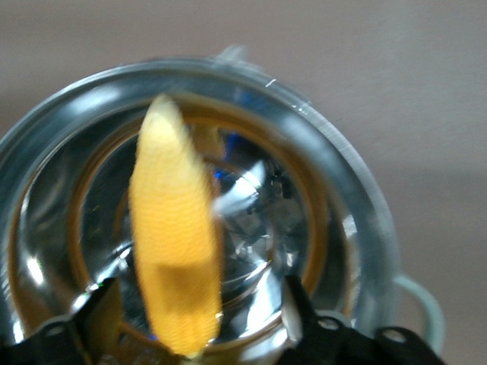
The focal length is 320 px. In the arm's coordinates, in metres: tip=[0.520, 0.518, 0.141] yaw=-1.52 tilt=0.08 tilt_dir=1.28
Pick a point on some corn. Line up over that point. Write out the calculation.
Corn: pixel (178, 268)
Where the gripper would land: (209, 264)
Gap right in the image ≈ -0.018 m
Gap up in the image ≈ 0.000 m
Image right, in the arm's axes = (cos(yaw), sin(yaw)) = (cos(-1.52), sin(-1.52)) = (0.051, -0.999)
Image up, in the arm's axes = (-sin(yaw), cos(yaw)) = (0.999, 0.051)
Move = gap right · image right + gap up · image up = -0.018 · (0.051, -0.999) + 0.000 · (0.999, 0.051) = (-0.001, 0.018) m
Target = tip + move = (0.520, 0.518) + (-0.001, 0.018) = (0.519, 0.536) m
Length of the move = √((-0.001)² + 0.018²) = 0.018 m
Already lined up (within 0.02 m)? 0.018 < 0.02, so yes
